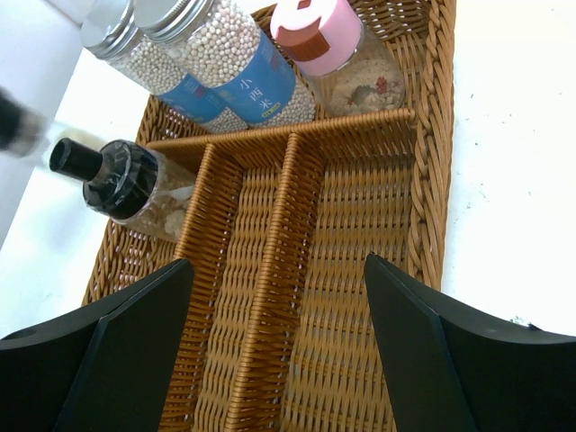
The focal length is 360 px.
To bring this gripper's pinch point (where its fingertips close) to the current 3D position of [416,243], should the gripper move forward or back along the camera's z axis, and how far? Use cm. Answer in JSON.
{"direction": "forward", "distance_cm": 3.6}

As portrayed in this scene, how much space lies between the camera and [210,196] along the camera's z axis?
0.30 m

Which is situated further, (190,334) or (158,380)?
(190,334)

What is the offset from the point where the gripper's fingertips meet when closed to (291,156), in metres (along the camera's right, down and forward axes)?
(0.006, -0.064, 0.102)

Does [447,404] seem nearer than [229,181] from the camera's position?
Yes

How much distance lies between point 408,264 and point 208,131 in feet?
0.81

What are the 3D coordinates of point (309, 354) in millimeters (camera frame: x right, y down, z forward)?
(14, 95, 249)

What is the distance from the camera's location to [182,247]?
0.905 feet

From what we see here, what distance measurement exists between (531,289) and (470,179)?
3.12 inches

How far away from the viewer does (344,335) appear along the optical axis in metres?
0.24

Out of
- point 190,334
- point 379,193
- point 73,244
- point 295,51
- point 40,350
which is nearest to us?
point 40,350

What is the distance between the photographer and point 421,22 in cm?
27.4

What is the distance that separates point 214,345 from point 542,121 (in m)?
0.29

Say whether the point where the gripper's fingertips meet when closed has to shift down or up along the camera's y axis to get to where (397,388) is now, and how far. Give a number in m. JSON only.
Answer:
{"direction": "down", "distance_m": 0.033}

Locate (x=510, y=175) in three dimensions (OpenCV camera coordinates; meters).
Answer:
(0.144, -0.029, 0.229)

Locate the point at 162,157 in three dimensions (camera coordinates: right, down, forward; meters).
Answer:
(-0.102, -0.050, 0.282)

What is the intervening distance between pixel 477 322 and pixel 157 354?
3.61 inches

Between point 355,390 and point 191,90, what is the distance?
10.23 inches

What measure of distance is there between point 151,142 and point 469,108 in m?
0.28

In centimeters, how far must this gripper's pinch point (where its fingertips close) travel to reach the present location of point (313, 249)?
12.7

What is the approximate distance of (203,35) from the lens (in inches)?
8.51

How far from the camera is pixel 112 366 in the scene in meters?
0.08

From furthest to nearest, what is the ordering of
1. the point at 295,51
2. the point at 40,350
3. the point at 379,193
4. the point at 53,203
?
the point at 53,203 → the point at 379,193 → the point at 295,51 → the point at 40,350

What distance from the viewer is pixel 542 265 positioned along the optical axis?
205 mm

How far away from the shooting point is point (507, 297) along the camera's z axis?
209 mm

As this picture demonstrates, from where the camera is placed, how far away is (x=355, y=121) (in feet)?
0.75
